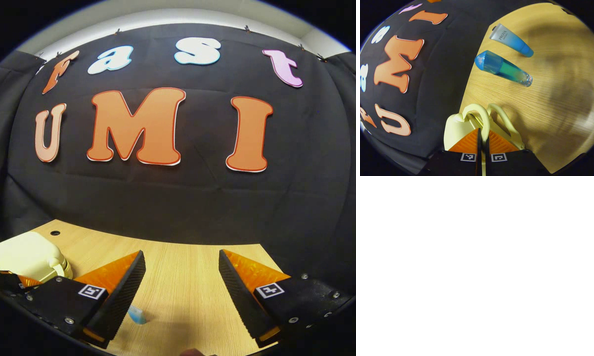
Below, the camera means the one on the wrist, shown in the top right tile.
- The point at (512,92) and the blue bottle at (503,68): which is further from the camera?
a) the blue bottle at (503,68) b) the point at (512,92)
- b
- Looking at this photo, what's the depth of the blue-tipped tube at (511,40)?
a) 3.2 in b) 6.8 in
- b
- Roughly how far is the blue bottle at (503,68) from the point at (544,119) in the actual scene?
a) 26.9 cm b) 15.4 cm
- b
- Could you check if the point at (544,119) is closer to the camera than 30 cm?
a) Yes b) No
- a
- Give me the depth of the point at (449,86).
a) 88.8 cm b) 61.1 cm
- b
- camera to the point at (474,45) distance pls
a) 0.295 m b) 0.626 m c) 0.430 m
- b
